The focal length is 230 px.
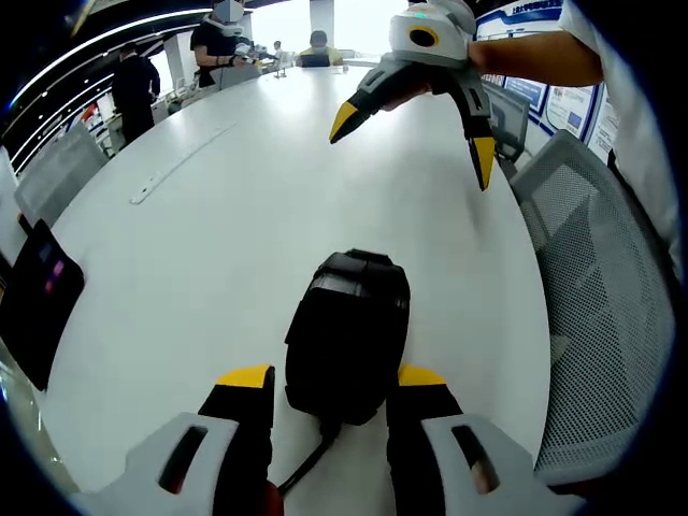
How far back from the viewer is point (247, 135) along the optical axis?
38.1 cm

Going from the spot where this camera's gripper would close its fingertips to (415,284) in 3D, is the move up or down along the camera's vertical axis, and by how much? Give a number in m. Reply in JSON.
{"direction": "up", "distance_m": 0.038}

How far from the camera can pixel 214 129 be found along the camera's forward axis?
0.435 meters

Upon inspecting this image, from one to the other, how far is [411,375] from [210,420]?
3.48 inches

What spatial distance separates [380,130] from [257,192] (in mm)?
278

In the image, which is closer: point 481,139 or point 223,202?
point 481,139

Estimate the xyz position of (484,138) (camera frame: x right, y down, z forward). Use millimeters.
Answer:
(132, -111, 151)

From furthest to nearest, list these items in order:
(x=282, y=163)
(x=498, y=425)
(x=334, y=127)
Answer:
(x=282, y=163) → (x=334, y=127) → (x=498, y=425)

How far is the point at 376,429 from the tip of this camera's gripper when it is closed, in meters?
0.059

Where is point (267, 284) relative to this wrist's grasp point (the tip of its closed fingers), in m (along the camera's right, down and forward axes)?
(-0.064, -0.039, 0.073)

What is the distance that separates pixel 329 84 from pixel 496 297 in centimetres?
94.5

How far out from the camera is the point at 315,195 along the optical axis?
257 millimetres

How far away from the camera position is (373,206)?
0.245m

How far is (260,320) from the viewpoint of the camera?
17.0 cm

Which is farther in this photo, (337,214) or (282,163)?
(282,163)

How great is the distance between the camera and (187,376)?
0.448 ft

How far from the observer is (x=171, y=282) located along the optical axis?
18.7 centimetres

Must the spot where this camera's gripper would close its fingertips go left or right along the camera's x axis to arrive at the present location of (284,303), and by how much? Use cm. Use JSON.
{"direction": "left", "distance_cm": 4.7}

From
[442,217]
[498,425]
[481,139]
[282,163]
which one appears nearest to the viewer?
[498,425]

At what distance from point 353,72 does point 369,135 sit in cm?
113.2

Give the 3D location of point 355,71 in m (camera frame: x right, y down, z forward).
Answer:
(0.112, -1.213, 1.075)

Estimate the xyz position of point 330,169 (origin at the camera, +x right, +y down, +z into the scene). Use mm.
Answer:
(-10, -125, 291)

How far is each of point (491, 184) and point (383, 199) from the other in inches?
8.09

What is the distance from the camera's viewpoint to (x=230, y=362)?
0.148 metres

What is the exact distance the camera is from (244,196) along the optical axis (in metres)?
0.260

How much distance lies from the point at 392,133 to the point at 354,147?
11.1cm

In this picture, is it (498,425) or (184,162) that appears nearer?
(498,425)
